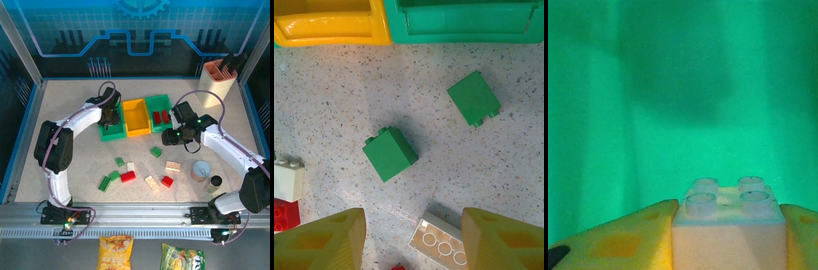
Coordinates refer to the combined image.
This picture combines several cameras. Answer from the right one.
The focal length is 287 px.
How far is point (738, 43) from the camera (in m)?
0.149
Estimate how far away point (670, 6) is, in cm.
14.6
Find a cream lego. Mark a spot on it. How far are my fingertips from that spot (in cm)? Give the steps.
Where the fingertips would meet: pixel (730, 218), depth ≈ 9.3 cm
Cream lego: pixel (726, 221), depth ≈ 7.6 cm
Forward = object depth − fingertip depth = 7.6 − 9.3 = -1.7 cm
Right of the fingertips ≈ -0.1 cm
Down from the fingertips ≈ -0.6 cm
Total distance = √(forward² + right² + down²) = √((-1.7)² + (-0.1)² + (-0.6)²) = 1.8 cm
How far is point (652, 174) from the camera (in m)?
0.151
